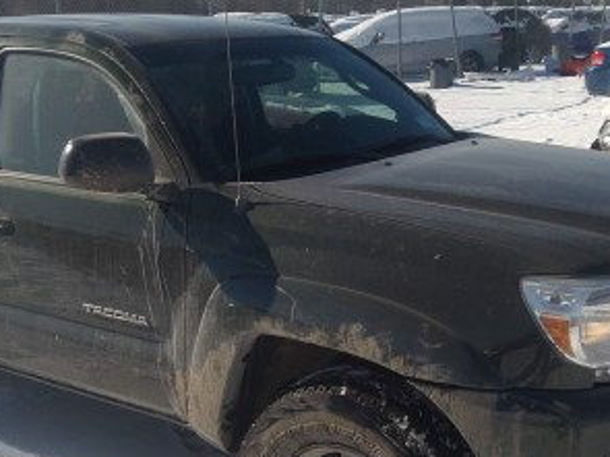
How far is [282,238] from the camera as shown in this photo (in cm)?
281

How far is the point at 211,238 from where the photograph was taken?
296cm

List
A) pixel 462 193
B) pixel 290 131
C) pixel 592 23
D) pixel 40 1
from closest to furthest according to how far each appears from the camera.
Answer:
pixel 462 193 → pixel 290 131 → pixel 40 1 → pixel 592 23

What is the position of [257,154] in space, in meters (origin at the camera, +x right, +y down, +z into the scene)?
(-0.16, -0.25, 3.26)

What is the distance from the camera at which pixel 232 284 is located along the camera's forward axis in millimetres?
2886

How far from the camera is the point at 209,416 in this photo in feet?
9.91

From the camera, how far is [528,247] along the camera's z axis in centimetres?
257

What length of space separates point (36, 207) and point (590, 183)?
6.27ft

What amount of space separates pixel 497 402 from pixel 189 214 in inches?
44.8

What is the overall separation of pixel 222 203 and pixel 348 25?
24627mm

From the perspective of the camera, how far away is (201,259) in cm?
297

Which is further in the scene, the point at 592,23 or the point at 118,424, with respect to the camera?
the point at 592,23

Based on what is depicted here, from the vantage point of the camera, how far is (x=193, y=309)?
9.85 feet

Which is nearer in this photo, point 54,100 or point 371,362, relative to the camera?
point 371,362

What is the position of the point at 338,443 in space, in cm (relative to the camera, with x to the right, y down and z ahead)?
(9, 61, 270)

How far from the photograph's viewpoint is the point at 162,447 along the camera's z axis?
4.10 meters

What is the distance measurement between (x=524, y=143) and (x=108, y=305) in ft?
6.03

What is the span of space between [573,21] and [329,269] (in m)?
30.8

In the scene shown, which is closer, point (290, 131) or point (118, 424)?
point (290, 131)

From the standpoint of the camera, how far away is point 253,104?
3.46 m

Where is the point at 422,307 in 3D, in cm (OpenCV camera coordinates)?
(31, 21, 255)

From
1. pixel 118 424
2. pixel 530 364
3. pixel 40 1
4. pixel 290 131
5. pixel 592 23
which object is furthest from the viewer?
pixel 592 23

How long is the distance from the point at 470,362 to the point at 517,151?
1374 mm
